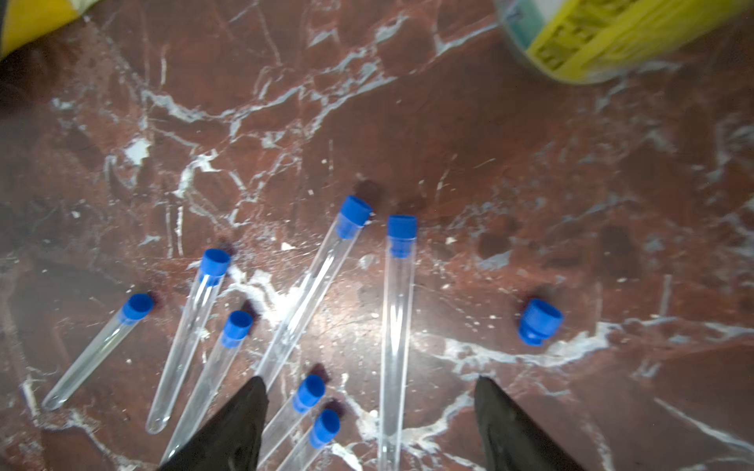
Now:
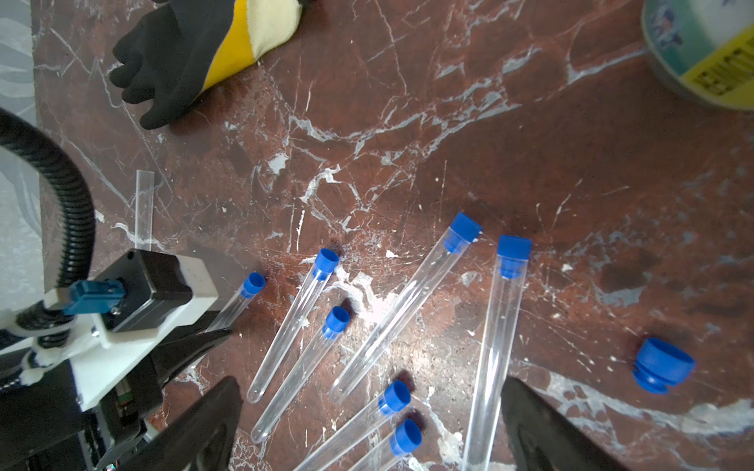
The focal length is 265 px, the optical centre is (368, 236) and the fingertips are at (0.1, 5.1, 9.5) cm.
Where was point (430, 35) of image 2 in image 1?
out of view
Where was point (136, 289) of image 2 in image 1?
out of view
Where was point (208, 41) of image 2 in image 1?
out of view
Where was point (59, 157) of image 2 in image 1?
out of view
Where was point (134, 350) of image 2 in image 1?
out of view
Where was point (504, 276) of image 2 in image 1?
[396, 257]
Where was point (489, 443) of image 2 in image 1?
[400, 413]
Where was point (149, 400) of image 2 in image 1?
out of view
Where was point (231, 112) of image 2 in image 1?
[59, 85]
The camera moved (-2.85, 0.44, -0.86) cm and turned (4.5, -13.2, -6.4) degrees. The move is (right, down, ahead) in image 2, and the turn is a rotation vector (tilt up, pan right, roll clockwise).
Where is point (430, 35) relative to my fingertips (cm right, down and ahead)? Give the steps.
Same point in image 1: out of view, so can't triangulate
Estimated depth ≈ 15.9 cm
Right of the camera ≈ 3.7 cm
Down from the camera ≈ -11.3 cm
From the fingertips = (right, down, depth) − fingertips = (3.7, -11.3, 15.9) − (0.1, 5.1, 9.5) = (3.6, -16.4, 6.4) cm
Between the fingers? no
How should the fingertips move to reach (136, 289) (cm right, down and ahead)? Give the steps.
Same point in image 1: out of view, so can't triangulate
Estimated depth ≈ 13.2 cm
Right of the camera ≈ -11.6 cm
Down from the camera ≈ 2.4 cm
From the fingertips = (right, down, depth) − fingertips = (-11.6, 2.4, 13.2) − (0.1, 5.1, 9.5) = (-11.7, -2.7, 3.7) cm
Between the fingers? no
